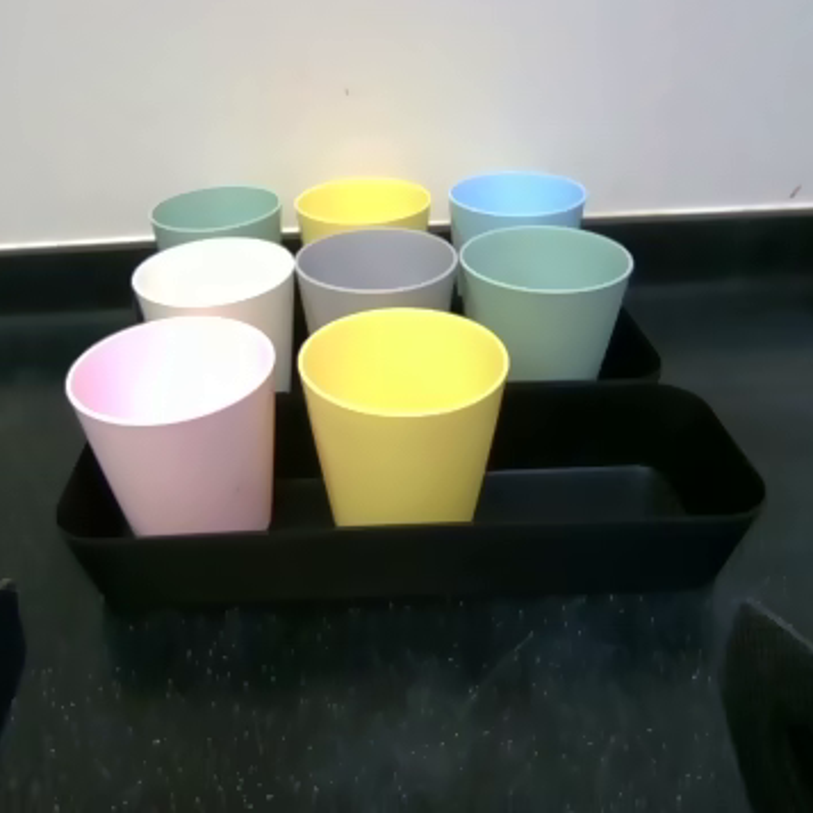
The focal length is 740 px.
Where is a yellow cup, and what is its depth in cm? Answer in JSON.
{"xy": [406, 367], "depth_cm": 30.3}
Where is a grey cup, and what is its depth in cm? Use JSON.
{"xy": [365, 267], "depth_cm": 37.4}
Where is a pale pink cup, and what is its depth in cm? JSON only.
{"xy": [169, 383], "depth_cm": 30.4}
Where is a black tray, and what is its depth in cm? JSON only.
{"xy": [625, 483], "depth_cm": 33.1}
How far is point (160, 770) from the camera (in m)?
0.232
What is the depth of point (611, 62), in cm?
42.6
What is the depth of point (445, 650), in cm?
26.5
